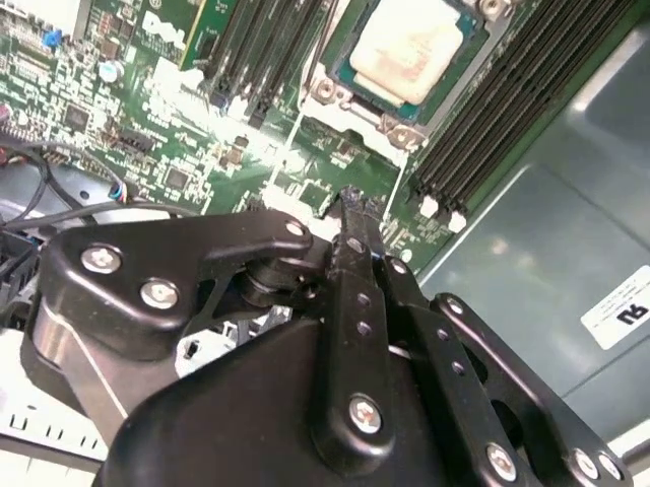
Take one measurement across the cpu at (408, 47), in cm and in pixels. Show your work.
Physical size ≈ 4.4 cm
Edges: (367, 23), (446, 69)
Size in pixels = sqrt((446 - 367)^2 + (69 - 23)^2) = 91 px
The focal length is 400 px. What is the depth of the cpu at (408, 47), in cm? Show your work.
Depth = focal length * physical size / size in pixels = 400 * 4.4 / 91 = 19.3 cm
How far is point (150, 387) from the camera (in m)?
0.06
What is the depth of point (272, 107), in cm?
20.9
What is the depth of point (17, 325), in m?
0.21
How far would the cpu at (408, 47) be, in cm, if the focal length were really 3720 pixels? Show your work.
Depth = focal length * physical size / size in pixels = 3720 * 4.4 / 91 = 179.9 cm
